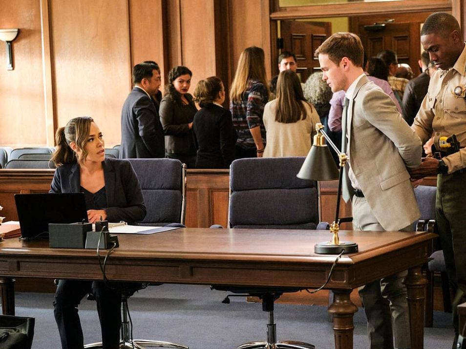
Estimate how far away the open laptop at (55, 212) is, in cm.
497.5
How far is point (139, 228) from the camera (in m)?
5.333
